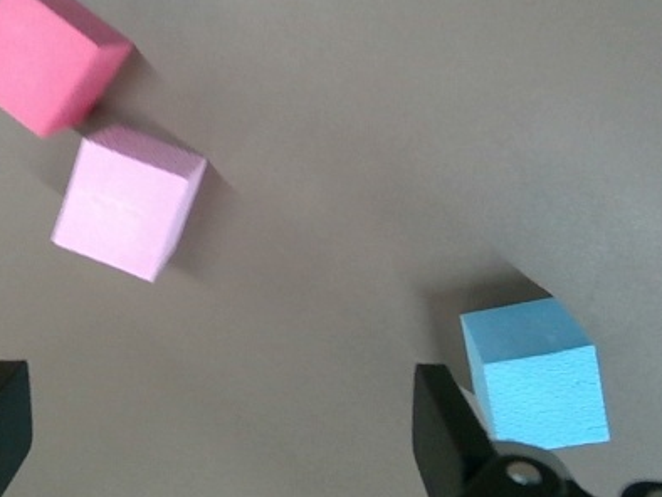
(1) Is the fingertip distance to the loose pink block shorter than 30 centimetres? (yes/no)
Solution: yes
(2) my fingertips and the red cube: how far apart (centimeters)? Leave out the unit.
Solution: 23.5
